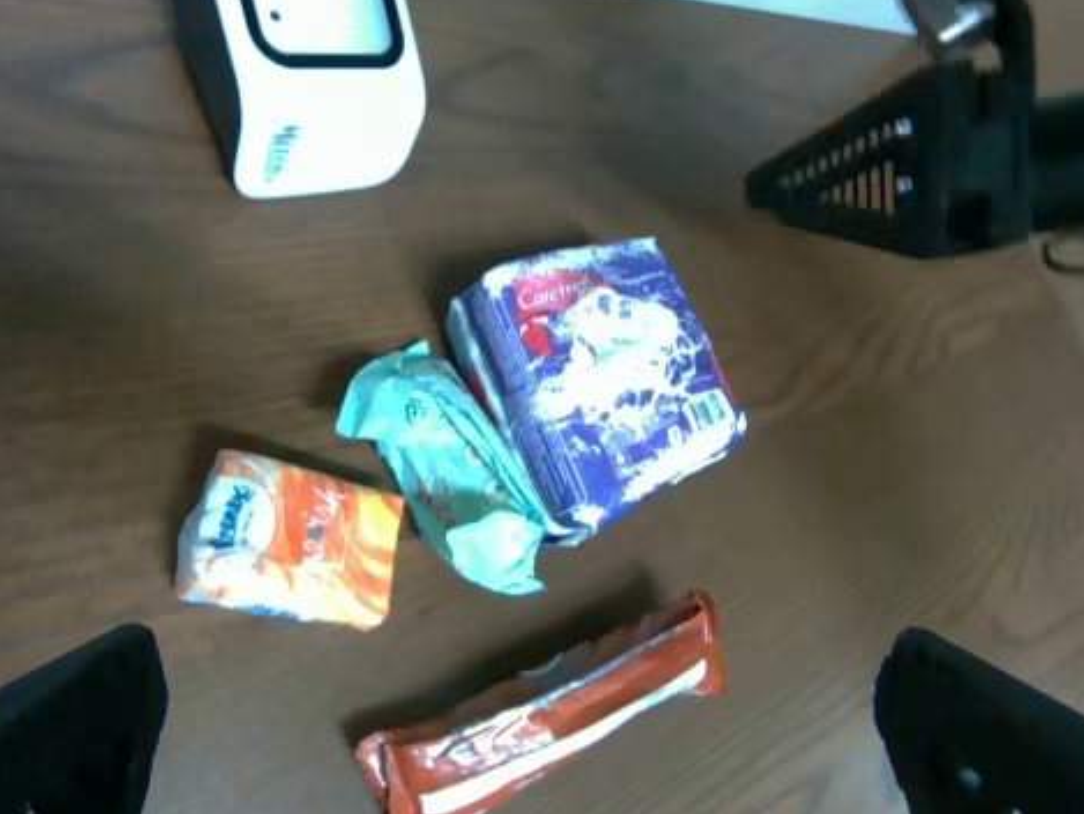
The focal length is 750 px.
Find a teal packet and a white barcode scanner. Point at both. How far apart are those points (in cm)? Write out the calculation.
Teal packet: pixel (447, 463), depth ~ 31.4 cm
White barcode scanner: pixel (308, 77), depth ~ 30.7 cm
Offset across the image ~ 16.9 cm
Depth offset = 31.4 - 30.7 = 0.7 cm
Distance = sqrt(offset across the image**2 + depth offset**2) = sqrt(16.9**2 + 0.7**2) = 16.9 cm
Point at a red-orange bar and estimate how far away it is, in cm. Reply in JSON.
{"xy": [546, 715], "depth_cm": 29.2}
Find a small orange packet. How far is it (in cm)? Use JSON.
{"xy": [292, 537], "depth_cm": 26.9}
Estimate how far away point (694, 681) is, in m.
0.334
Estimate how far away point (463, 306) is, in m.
0.342
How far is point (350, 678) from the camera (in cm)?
29.4
